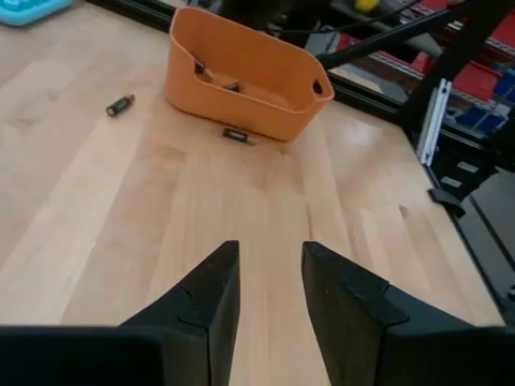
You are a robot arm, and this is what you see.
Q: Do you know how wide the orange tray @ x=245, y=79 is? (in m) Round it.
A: 0.19
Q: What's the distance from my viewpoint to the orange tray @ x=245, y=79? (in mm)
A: 524
